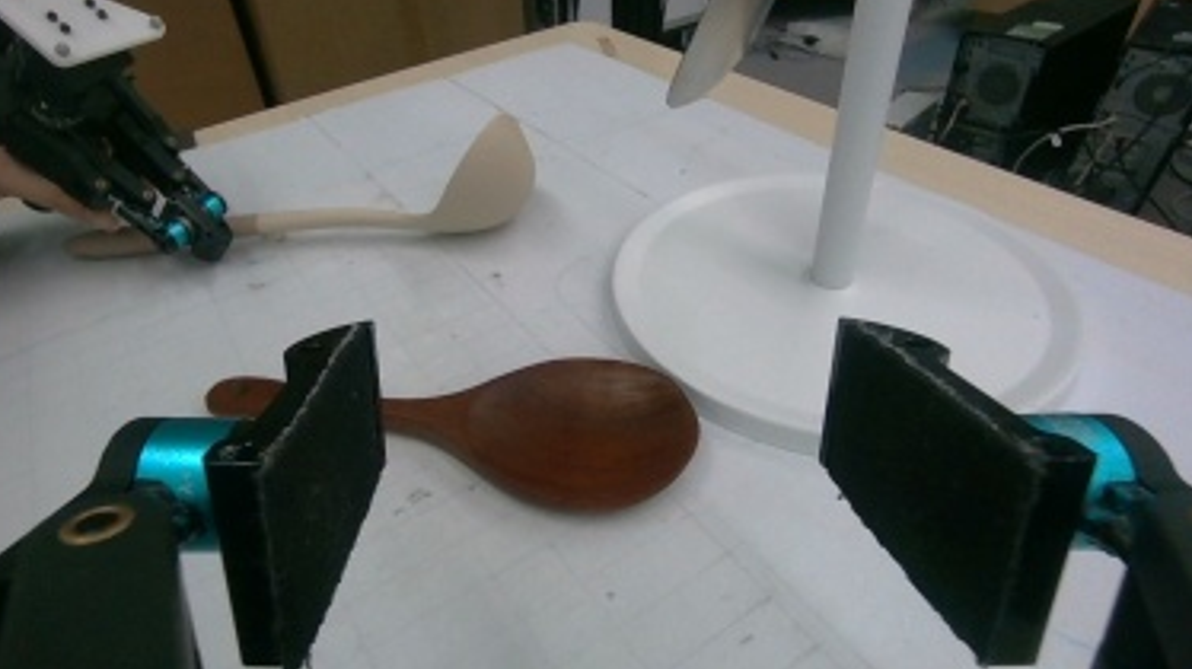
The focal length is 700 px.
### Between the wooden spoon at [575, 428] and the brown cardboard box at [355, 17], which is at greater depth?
the brown cardboard box

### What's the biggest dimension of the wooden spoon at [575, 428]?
~11.0 centimeters

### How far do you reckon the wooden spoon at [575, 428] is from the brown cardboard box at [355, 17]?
~180.3 centimeters

